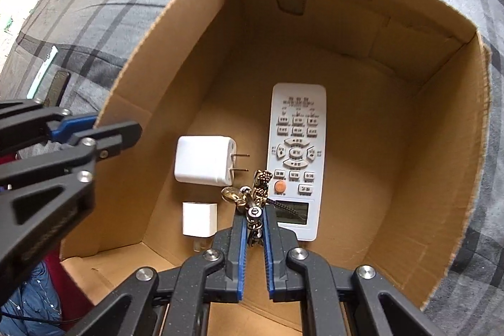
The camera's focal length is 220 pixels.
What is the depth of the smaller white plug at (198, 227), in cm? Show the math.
True span ≈ 3.0 cm
Edges: (182, 227), (217, 227)
Apparent span = 217 - 182 = 35 px
Distance from the camera = focal length * true span / apparent span = 220 * 3.0 / 35 = 18.9 cm
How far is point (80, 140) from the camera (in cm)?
9.0
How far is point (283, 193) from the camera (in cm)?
17.4
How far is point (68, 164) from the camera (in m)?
0.074
